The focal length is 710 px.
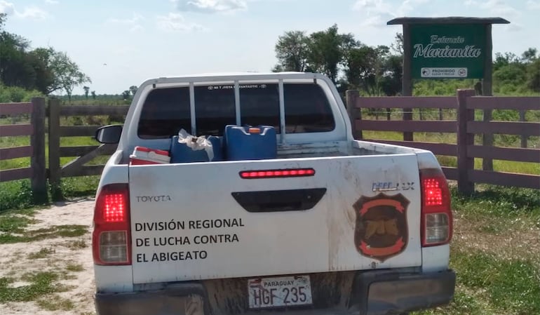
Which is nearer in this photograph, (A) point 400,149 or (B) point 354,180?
(B) point 354,180

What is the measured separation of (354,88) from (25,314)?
19222 millimetres

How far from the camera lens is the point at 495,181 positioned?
32.2 feet

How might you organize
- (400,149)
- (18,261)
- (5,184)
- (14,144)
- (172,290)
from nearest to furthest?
(172,290) → (400,149) → (18,261) → (5,184) → (14,144)

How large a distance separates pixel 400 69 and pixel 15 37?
47.9 m

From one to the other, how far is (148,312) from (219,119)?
2356mm

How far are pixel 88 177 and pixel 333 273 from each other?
1022 cm

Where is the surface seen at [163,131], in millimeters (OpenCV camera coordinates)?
(-869, -212, 5844)

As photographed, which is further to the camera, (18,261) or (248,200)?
(18,261)

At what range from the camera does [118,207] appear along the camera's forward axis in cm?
391

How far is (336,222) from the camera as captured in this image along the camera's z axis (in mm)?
4035

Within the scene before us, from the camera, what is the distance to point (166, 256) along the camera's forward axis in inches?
157

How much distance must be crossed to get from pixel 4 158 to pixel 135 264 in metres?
7.91

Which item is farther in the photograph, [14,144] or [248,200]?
[14,144]

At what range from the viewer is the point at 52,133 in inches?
482

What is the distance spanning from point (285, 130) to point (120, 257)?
7.75 feet

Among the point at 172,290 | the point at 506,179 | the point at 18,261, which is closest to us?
the point at 172,290

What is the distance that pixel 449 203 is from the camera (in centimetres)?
418

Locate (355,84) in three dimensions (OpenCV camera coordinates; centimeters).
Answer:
(322, -276, 2703)

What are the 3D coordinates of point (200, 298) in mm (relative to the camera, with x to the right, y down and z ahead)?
(-387, 783, 3967)

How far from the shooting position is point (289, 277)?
13.6 feet

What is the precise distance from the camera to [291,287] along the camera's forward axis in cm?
415

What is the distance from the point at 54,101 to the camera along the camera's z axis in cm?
1220
